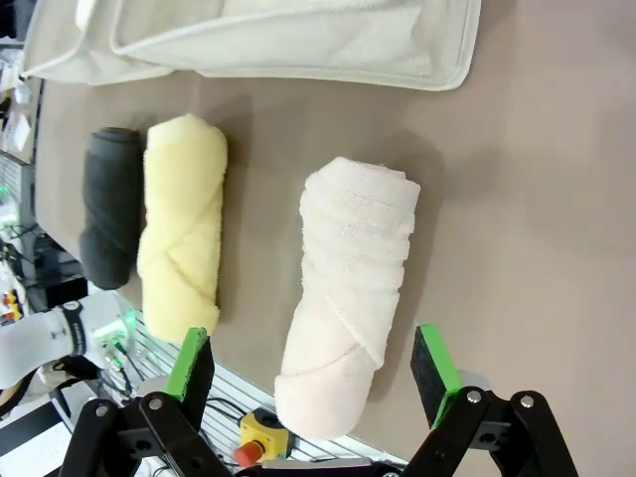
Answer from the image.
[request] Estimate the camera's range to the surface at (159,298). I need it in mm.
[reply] About 324 millimetres
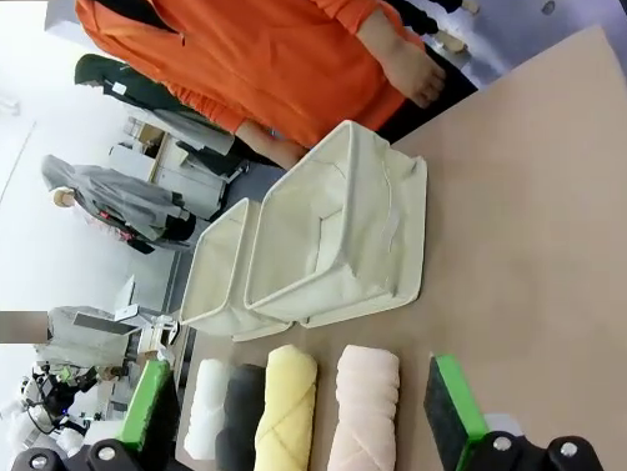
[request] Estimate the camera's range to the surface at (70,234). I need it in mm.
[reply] About 4506 millimetres
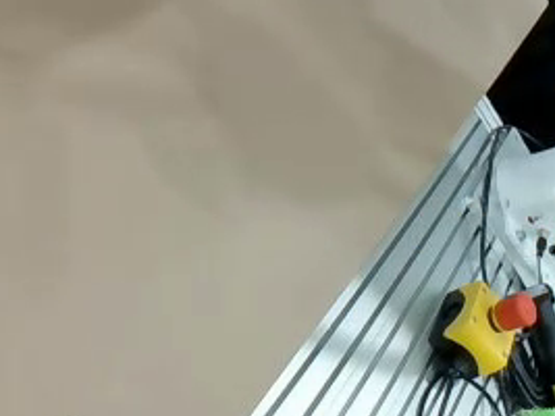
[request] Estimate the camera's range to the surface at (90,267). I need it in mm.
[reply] About 370 millimetres
